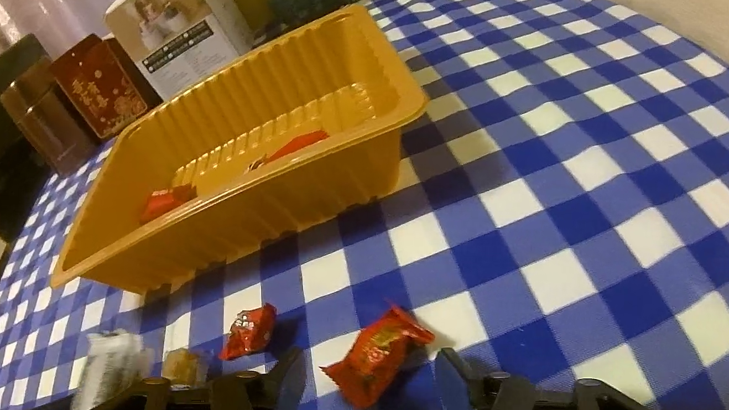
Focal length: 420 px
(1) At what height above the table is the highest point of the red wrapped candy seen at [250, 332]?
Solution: ~1.8 centimetres.
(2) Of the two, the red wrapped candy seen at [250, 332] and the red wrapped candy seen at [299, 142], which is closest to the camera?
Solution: The red wrapped candy seen at [250, 332].
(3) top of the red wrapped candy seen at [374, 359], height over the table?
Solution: ~1.9 centimetres.
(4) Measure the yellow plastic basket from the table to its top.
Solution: ~6.2 centimetres.
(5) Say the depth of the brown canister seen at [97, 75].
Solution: ~46.6 centimetres.
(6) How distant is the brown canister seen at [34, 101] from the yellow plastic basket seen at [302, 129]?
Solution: ~48.8 centimetres.
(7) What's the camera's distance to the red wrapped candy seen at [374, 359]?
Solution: ~16.5 centimetres.
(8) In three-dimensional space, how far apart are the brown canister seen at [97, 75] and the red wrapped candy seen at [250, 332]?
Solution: ~52.9 centimetres.
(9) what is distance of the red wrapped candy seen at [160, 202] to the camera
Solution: ~29.4 centimetres.
